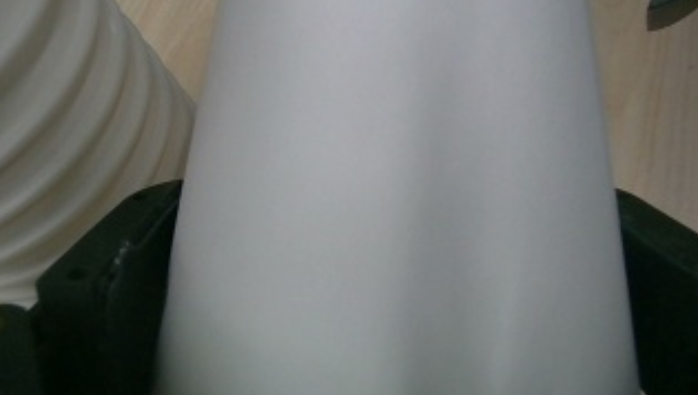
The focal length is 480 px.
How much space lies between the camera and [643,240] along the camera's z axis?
0.220 ft

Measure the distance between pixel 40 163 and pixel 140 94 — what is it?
0.031 m

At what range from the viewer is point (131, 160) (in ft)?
0.391

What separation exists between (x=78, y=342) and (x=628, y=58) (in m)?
0.207

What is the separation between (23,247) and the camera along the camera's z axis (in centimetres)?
10.5

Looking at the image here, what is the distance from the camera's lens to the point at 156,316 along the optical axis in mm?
70

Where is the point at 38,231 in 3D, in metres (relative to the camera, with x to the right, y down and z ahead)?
(-0.070, 0.008, 0.105)

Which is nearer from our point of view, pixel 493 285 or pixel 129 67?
pixel 493 285

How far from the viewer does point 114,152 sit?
0.366 feet

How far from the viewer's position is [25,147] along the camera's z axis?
0.297 ft

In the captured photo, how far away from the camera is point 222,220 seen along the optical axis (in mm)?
62

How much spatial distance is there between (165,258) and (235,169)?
2.1 cm

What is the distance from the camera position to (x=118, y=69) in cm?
10.9

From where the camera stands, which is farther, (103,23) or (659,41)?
(659,41)

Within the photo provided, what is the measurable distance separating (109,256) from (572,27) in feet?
0.228

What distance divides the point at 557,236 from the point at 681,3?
0.177ft

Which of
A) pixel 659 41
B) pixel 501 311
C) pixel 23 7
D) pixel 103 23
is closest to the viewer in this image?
pixel 501 311

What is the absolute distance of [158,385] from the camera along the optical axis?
67 millimetres

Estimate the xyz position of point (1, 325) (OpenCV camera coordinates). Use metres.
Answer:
(-0.042, 0.016, 0.057)

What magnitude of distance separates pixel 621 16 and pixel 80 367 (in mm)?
223

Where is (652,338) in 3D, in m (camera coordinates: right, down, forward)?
(0.041, 0.019, 0.067)

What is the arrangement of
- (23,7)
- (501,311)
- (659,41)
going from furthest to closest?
(659,41) → (23,7) → (501,311)

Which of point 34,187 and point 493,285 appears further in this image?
point 34,187
